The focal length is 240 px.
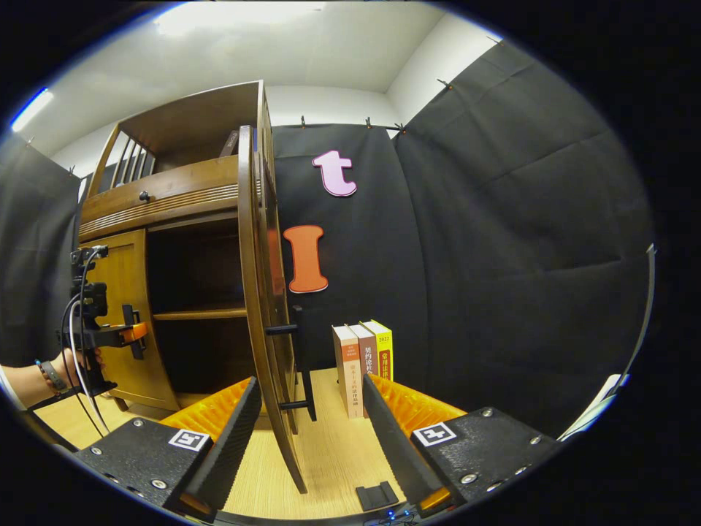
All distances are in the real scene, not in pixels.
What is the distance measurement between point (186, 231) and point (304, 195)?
0.635m

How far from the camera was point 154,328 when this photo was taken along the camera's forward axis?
0.370 meters

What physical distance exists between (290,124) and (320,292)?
1.112 meters

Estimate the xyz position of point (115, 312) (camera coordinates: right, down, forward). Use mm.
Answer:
(-568, 138, 337)

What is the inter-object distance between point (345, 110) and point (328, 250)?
133.8 centimetres

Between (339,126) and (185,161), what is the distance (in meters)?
0.853

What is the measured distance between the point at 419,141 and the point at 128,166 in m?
1.389

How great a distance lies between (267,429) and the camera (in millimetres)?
447

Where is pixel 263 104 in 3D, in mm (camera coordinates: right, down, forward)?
(-237, -573, 533)

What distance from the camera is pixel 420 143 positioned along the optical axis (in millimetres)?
1055

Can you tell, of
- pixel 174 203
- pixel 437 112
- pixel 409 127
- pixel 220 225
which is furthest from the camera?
pixel 409 127

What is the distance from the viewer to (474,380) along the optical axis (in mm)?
793

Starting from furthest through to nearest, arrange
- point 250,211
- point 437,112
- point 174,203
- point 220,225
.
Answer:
point 437,112 → point 220,225 → point 174,203 → point 250,211

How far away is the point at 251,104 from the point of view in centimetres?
61.4

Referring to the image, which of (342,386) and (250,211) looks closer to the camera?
(250,211)

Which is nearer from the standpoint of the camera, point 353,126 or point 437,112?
point 437,112

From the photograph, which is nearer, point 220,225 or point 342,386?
point 220,225

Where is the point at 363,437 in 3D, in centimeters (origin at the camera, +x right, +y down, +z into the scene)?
(5.8, 46.4, 40.8)

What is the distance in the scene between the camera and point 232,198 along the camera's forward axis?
0.427m

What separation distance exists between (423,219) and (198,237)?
977mm

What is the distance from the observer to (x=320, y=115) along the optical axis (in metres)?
1.295

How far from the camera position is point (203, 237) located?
614mm

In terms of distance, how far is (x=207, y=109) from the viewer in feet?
1.831
